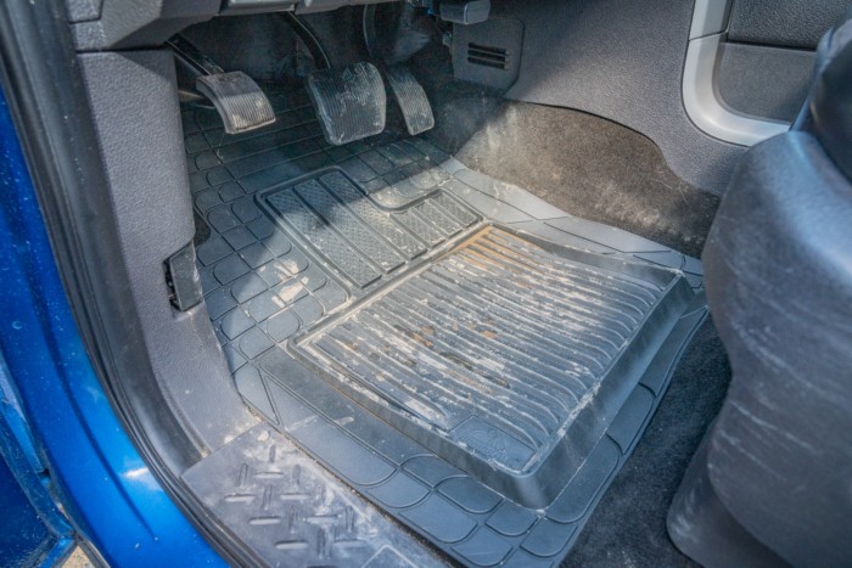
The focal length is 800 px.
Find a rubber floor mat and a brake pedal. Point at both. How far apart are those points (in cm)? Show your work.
Rubber floor mat: pixel (504, 355), depth ≈ 83.0 cm
Brake pedal: pixel (348, 102), depth ≈ 100.7 cm
Offset across the image ≈ 35.3 cm
Depth offset = 100.7 - 83.0 = 17.7 cm
Distance = √(offset across the image² + depth offset²) = √(35.3² + 17.7²) = 39.5 cm
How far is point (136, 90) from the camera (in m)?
0.585
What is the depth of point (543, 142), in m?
1.014
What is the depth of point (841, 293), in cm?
45.8
